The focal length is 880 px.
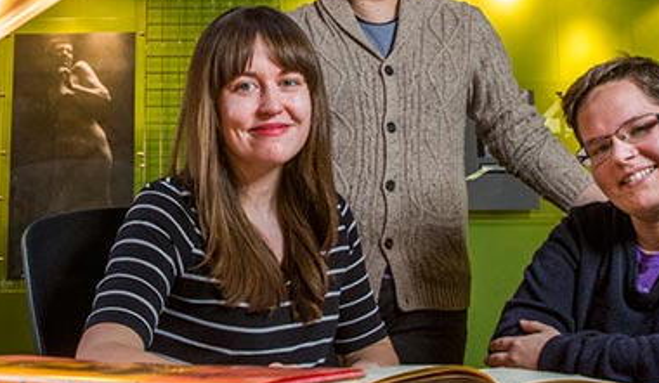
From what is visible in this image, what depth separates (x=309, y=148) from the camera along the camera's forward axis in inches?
55.7

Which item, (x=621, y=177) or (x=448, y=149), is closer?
(x=621, y=177)

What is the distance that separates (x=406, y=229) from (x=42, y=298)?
0.77m

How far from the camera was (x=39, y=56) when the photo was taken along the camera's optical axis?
394cm

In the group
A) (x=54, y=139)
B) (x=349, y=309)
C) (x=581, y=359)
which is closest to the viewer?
(x=581, y=359)

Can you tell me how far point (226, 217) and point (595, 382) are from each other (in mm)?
590

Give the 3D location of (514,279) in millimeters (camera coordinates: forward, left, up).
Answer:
(3870, -814, -390)

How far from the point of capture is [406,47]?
1.86 meters

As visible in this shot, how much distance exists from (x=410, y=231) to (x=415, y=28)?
1.42ft

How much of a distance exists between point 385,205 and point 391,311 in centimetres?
22

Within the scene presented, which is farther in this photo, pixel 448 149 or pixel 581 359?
pixel 448 149

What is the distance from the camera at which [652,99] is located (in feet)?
4.69

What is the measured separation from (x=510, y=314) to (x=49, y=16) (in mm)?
3111

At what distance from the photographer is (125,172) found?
3885 millimetres

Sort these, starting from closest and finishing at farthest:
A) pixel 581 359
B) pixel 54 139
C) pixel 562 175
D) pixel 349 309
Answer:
1. pixel 581 359
2. pixel 349 309
3. pixel 562 175
4. pixel 54 139

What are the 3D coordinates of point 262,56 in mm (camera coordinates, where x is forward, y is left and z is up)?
(1363, 103, 209)

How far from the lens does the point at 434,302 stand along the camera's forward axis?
1.80 m

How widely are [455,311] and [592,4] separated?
8.74 feet

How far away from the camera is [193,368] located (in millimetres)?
482

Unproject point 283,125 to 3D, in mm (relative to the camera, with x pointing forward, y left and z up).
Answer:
(1346, 70, 101)

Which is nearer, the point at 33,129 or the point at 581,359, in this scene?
the point at 581,359

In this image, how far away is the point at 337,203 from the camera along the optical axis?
57.6 inches

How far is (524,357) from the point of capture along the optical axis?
1354 mm
